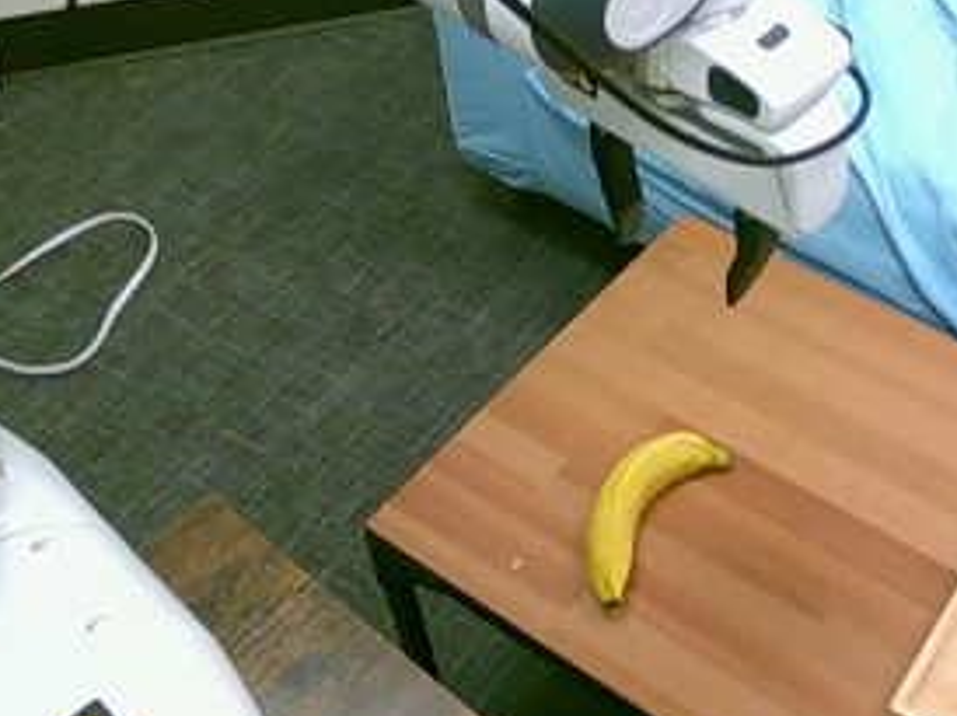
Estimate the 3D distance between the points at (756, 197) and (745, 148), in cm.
3.2
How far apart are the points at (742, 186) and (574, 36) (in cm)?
19.6
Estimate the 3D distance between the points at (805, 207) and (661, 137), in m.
0.10
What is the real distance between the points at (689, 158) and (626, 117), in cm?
4.8
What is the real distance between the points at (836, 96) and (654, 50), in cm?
14.1
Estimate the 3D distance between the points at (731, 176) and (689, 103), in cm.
4.7
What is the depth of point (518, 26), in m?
0.63
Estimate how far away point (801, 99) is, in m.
0.71
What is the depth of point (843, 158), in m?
0.76
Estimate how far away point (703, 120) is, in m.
0.78
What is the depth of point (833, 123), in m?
0.74
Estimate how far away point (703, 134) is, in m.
0.78
